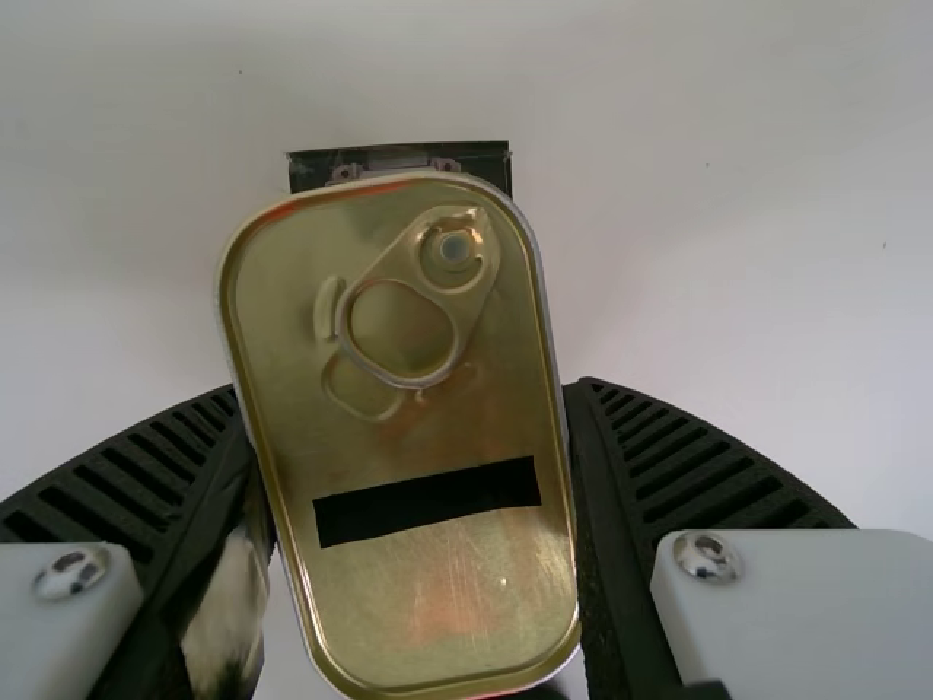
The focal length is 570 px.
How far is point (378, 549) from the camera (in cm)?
10.4
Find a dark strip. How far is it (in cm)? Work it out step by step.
Pixel: (376, 511)
Opposite edges: (317, 523), (535, 480)
Size in the image = sqrt((535 - 317)**2 + (523 - 480)**2) = 222 px
Physical size ~ 4.0 cm
Depth = focal length * physical size / size in the image = 570 * 4.0 / 222 = 10.3 cm
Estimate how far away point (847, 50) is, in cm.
19.1
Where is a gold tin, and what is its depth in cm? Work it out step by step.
Pixel: (384, 309)
Opposite edges: (259, 464), (562, 416)
Size in the image = sqrt((562 - 259)**2 + (464 - 416)**2) = 307 px
Physical size ~ 5.4 cm
Depth = focal length * physical size / size in the image = 570 * 5.4 / 307 = 10.0 cm
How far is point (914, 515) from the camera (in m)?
0.228
